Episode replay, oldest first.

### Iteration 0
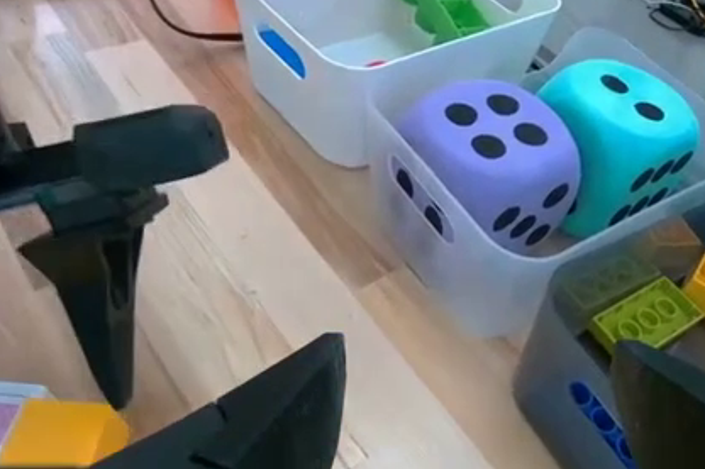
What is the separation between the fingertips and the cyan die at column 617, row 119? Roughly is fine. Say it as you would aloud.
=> Twenty-three centimetres.
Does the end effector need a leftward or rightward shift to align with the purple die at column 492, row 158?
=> Right.
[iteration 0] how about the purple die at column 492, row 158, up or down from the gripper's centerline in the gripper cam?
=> Up.

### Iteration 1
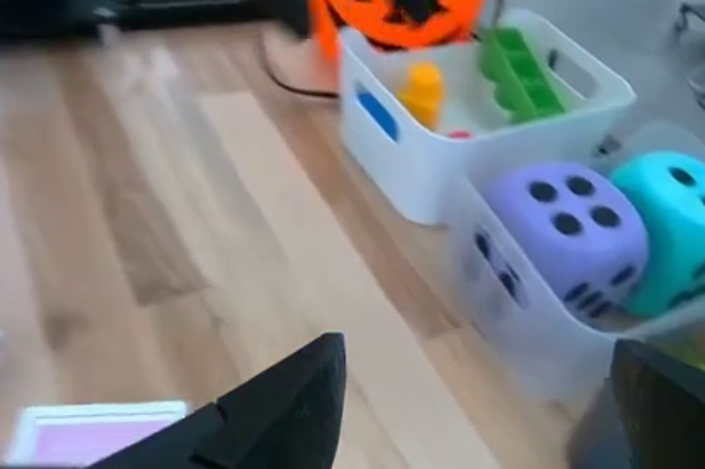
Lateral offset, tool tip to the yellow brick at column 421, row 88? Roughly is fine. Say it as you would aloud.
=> Left by two centimetres.

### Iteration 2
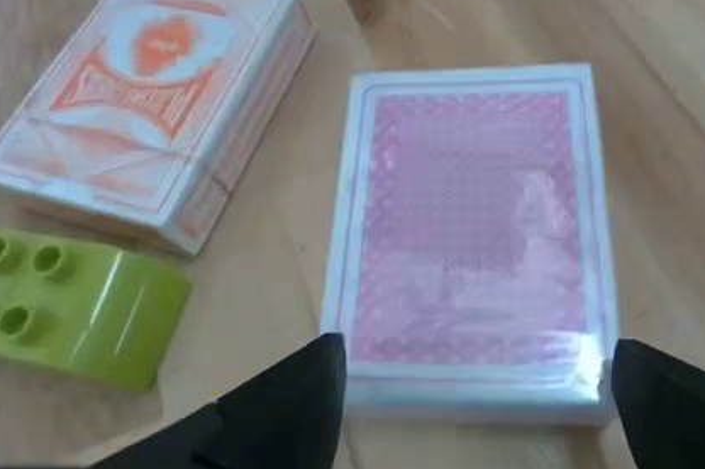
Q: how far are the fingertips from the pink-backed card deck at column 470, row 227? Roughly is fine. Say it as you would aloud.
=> Three centimetres.
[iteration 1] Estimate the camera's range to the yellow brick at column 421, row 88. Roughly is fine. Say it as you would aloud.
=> Forty centimetres.
